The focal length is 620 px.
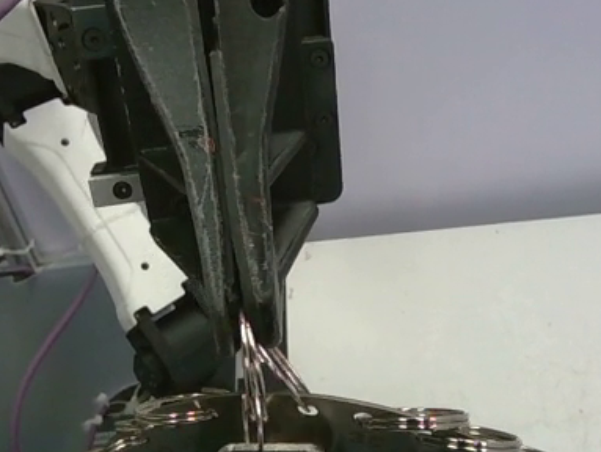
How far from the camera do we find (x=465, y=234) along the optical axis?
74.1 cm

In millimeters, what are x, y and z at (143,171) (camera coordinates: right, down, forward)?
(-42, -15, 167)

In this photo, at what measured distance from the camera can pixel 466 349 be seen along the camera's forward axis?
60.0 centimetres

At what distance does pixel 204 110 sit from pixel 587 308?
60.2cm

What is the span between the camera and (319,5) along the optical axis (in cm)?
16.2

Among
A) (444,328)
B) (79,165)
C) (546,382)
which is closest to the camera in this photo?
(79,165)

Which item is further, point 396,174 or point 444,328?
point 396,174

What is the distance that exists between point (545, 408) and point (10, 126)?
0.506 metres

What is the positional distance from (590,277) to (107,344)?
52.3 centimetres

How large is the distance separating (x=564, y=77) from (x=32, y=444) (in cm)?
67.4

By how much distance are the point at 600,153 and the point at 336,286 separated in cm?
36.7

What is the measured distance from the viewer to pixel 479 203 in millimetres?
798

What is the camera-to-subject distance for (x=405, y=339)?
618mm

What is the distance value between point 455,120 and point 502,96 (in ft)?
0.188

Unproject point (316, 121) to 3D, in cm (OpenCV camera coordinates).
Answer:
(0.4, -2.9, 17.5)

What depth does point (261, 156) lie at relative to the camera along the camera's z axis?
0.380 feet

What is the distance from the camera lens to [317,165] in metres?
0.177

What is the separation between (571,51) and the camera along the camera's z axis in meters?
0.680

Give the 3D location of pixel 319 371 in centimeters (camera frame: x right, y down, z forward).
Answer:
(1.8, 14.2, 59.8)

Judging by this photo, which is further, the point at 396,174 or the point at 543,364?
the point at 396,174

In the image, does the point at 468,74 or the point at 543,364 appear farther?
the point at 468,74

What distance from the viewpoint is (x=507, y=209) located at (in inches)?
31.62

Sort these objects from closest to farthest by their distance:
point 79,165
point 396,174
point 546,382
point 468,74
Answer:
point 79,165 → point 546,382 → point 468,74 → point 396,174
